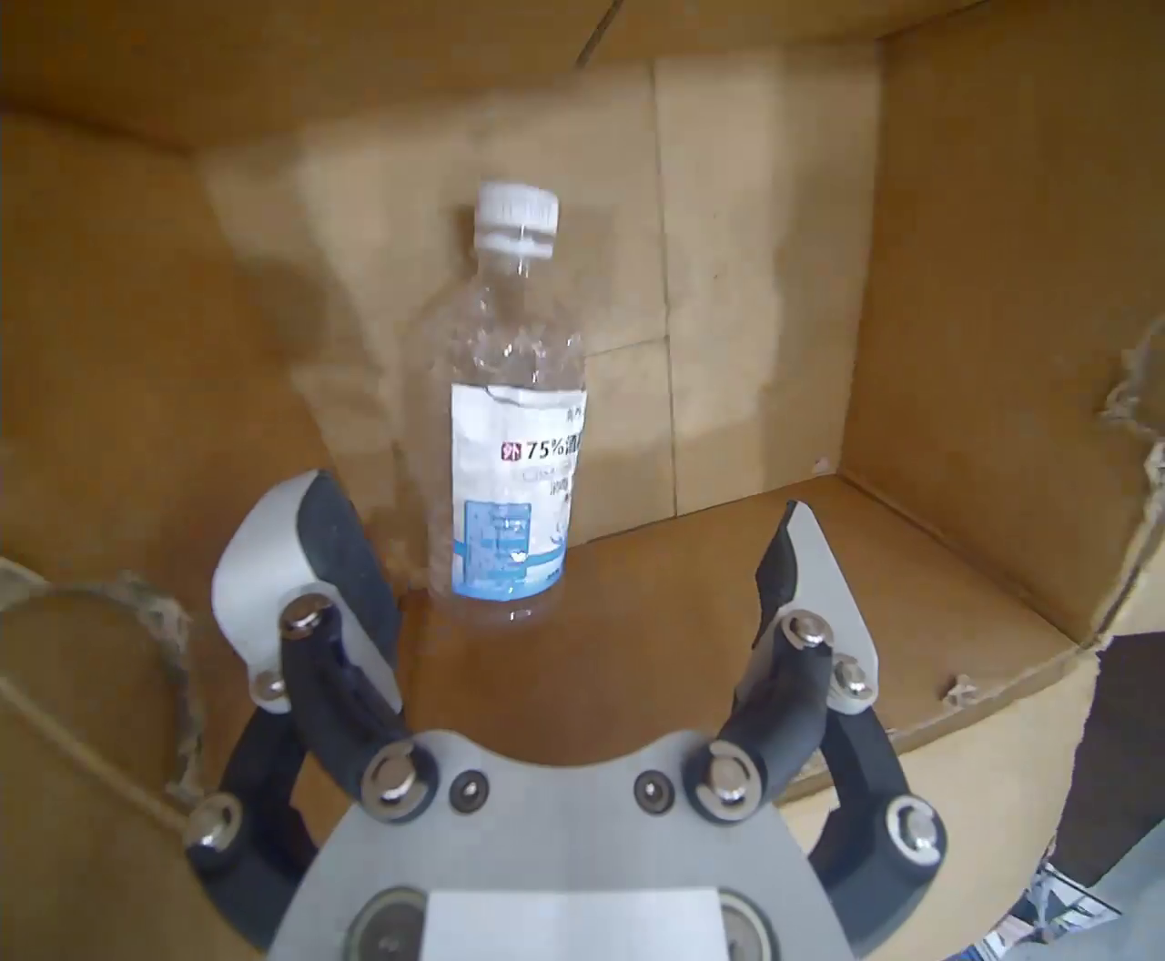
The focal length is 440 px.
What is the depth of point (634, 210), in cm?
18.8
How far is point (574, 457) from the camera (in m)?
0.180
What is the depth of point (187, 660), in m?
0.094
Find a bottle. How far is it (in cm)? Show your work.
Pixel: (507, 395)
Edges: (430, 400), (584, 409)
Size in pixels = √((584 − 430)² + (409 − 400)²) = 154 px
True size ≈ 5.7 cm
Distance = focal length × true size ÷ size in pixels = 440 × 5.7 ÷ 154 = 16.3 cm
